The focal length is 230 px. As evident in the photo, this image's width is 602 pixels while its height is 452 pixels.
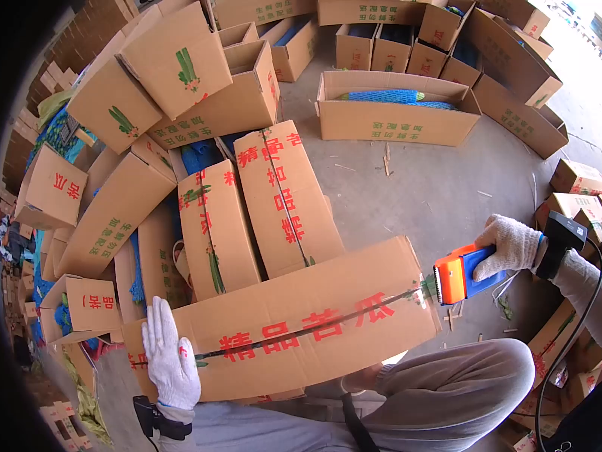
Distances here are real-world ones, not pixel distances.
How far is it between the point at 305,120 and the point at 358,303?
755 mm

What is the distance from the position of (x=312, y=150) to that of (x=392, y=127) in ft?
0.926

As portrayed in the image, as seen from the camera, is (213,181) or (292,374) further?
(213,181)

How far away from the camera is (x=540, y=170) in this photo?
0.583 meters

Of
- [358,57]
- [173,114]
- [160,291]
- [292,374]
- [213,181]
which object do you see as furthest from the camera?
[358,57]

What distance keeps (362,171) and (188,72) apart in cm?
60.3

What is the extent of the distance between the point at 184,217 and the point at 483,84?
1.165 metres

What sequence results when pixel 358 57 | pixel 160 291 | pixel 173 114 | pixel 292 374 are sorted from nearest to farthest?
pixel 292 374
pixel 173 114
pixel 160 291
pixel 358 57

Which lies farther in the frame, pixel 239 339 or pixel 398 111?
pixel 398 111

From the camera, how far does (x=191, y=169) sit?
2.261 ft

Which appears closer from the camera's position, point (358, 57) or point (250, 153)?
point (250, 153)

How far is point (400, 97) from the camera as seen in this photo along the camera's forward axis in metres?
0.634

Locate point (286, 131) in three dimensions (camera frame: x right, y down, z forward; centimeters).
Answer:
(-3.9, -21.7, 50.5)

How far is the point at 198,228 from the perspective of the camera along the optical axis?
0.464 m

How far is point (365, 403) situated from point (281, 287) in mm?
541

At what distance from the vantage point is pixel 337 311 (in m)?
0.261

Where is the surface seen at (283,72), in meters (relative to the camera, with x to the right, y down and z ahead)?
(-0.101, -0.643, 0.824)

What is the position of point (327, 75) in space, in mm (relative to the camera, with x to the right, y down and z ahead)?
(68, -504, 651)

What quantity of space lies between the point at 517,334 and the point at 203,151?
1.245 metres

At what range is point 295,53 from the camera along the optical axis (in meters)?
0.761

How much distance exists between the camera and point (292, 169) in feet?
1.556

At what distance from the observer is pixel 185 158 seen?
708 millimetres

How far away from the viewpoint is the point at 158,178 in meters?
0.510
